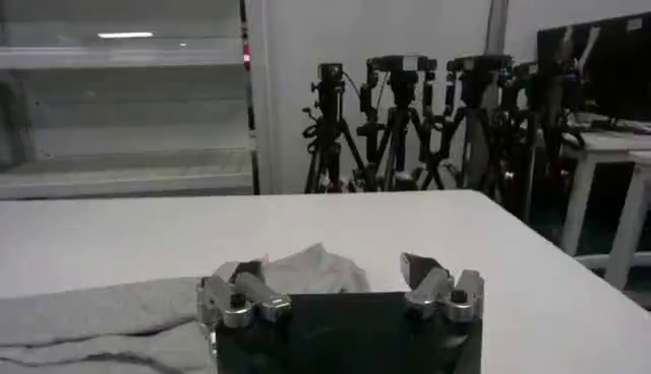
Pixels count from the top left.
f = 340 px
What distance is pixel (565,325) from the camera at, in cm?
31.8 cm
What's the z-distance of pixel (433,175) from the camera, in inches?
51.4 in
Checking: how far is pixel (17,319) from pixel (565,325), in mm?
544 mm
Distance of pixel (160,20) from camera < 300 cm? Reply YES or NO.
YES
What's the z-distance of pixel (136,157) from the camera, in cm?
130.5 cm
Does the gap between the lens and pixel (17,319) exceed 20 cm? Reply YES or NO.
YES
